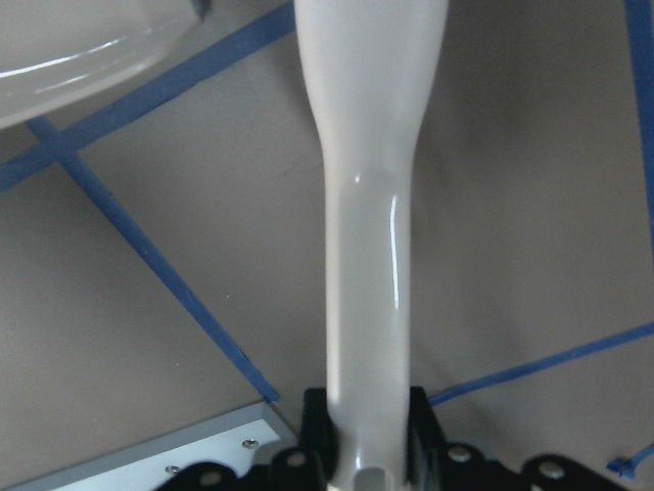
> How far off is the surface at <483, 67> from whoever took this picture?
19.4 centimeters
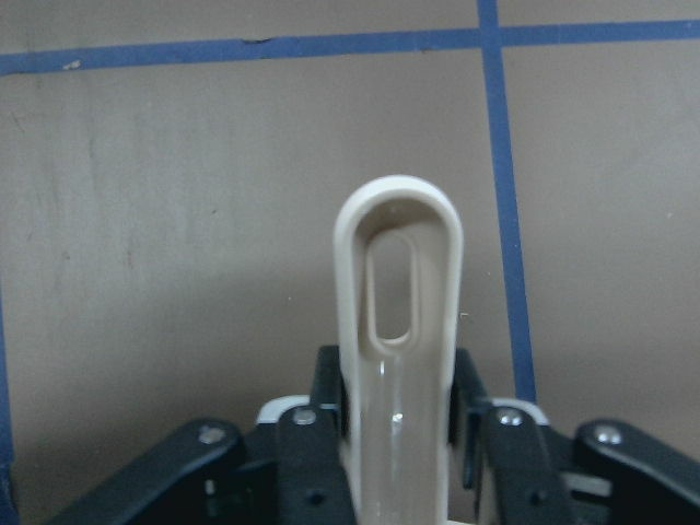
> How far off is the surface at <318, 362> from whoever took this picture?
14.5 centimeters
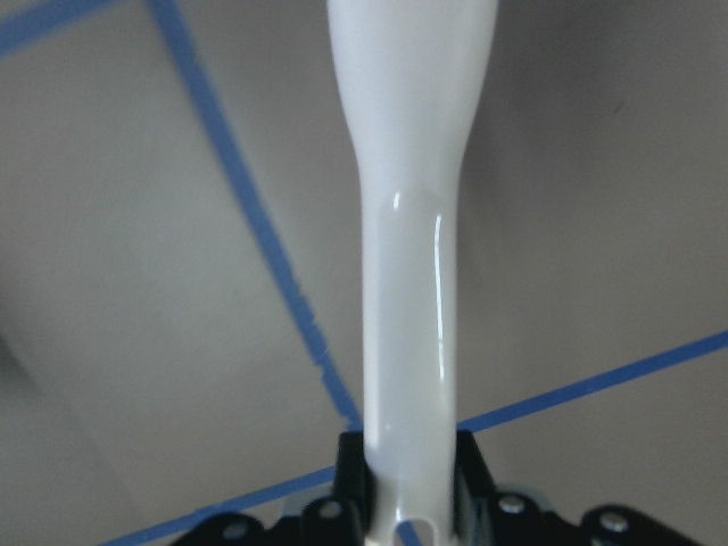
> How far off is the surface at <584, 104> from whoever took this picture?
21.1 centimeters
